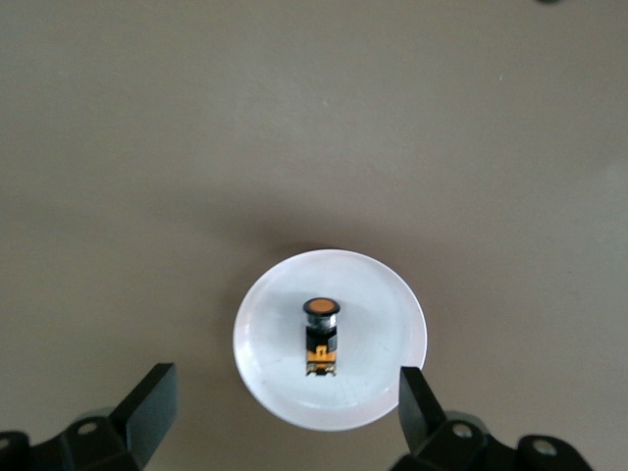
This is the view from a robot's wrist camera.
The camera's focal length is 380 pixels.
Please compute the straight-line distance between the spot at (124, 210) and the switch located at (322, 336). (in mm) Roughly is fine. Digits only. 225
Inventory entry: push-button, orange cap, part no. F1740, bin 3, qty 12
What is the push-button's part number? F1740
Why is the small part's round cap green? The cap isn't green; it's orange with a dark rim.
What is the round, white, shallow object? It looks like a white plate.
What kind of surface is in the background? It is a plain, smooth, grey-beige surface.
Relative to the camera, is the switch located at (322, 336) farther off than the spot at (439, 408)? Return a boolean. True
